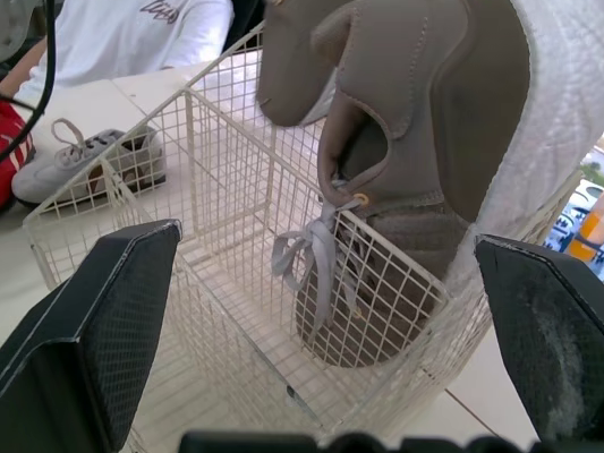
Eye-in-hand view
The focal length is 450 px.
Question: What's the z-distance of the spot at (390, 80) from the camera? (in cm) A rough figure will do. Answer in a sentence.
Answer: I'd estimate 15 cm.

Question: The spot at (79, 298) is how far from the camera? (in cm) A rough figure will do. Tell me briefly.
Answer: Roughly 6 cm.

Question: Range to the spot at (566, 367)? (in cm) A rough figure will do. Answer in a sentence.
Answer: I'd estimate 7 cm.

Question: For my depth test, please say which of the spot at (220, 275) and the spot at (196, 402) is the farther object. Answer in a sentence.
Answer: The spot at (220, 275) is the more distant one.

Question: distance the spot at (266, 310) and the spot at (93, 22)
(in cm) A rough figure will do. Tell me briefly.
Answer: ~77 cm

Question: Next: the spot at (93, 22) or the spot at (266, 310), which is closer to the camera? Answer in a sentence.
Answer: I'd say the spot at (266, 310).

